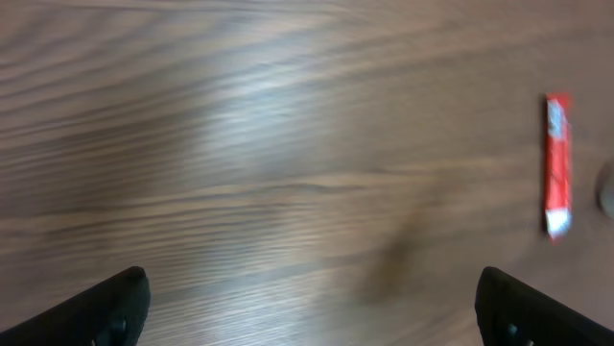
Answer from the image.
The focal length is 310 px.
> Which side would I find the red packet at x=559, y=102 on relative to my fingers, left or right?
right
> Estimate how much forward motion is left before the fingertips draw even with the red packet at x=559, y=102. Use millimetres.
251
